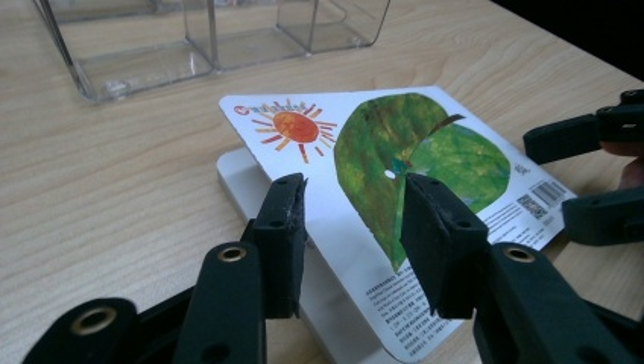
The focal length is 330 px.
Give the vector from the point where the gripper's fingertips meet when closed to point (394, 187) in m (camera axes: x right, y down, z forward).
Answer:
(0.023, -0.004, 0.039)

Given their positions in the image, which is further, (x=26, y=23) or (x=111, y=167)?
(x=26, y=23)

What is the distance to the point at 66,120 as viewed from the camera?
18.1 centimetres

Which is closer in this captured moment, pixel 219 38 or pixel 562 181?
pixel 562 181

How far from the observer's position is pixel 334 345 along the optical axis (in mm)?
130

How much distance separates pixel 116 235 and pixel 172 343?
4.15 inches

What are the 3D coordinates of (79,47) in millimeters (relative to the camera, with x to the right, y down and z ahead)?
(-165, -92, 223)

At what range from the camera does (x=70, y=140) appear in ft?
0.566

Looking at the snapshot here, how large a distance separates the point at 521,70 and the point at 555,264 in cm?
23.6

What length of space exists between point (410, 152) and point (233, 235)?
0.100m

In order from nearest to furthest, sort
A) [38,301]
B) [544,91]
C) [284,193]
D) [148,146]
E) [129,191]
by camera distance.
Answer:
[284,193]
[38,301]
[129,191]
[148,146]
[544,91]

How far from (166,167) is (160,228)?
0.121 ft

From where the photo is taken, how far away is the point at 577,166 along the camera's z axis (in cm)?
24.8

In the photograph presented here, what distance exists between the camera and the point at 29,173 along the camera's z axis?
0.511ft

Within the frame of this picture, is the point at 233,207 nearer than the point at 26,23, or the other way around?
the point at 233,207

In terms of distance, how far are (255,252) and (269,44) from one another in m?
0.236

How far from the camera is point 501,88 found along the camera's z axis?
30.2 centimetres

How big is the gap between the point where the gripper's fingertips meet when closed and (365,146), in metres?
0.063

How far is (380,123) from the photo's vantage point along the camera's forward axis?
0.605 ft

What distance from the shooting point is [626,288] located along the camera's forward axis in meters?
0.180

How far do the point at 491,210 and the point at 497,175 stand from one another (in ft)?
0.101

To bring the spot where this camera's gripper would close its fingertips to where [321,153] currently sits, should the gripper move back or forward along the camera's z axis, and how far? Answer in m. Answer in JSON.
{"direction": "forward", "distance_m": 0.043}

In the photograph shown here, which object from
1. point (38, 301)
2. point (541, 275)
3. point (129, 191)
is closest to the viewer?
point (541, 275)

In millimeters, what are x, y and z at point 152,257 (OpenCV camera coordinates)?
(-73, 33, 143)

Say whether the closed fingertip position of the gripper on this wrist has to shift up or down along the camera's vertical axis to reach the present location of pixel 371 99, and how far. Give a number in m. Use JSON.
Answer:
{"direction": "up", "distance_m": 0.057}

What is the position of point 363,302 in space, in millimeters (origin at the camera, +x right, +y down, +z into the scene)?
(13, 35, 95)

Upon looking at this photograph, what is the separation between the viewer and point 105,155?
171 mm
